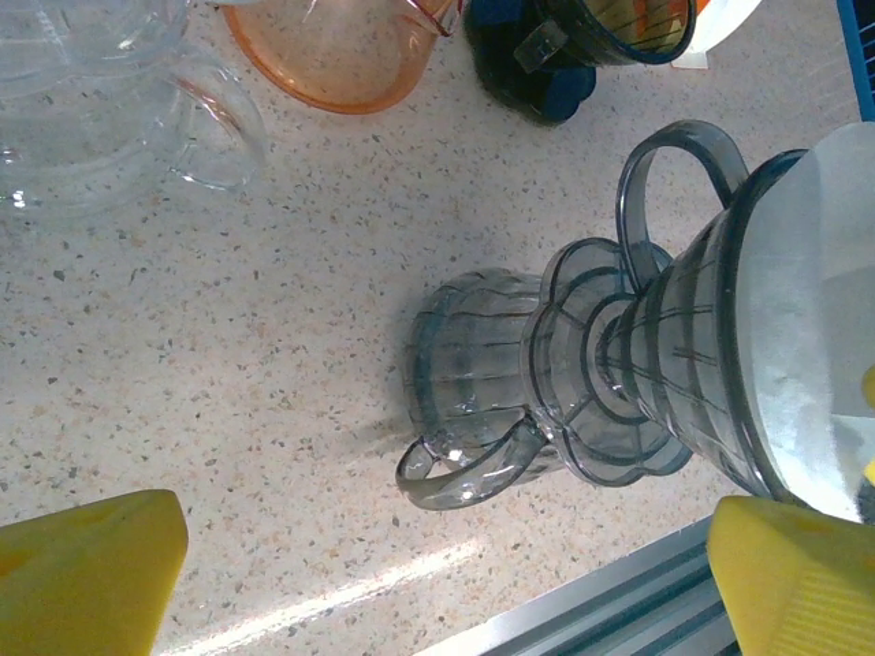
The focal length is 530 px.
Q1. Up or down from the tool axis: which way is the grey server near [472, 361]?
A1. Move down.

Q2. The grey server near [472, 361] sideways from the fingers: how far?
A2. 11 millimetres to the right, approximately.

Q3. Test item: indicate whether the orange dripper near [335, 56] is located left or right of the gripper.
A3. Looks like left.

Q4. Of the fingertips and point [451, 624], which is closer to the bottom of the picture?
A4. Point [451, 624] is nearer the bottom of the picture than the fingertips.

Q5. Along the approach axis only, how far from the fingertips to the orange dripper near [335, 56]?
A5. 236 millimetres along the approach axis.

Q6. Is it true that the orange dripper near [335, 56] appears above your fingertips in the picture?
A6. Yes.

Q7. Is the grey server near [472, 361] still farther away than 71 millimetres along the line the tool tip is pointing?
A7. Yes.

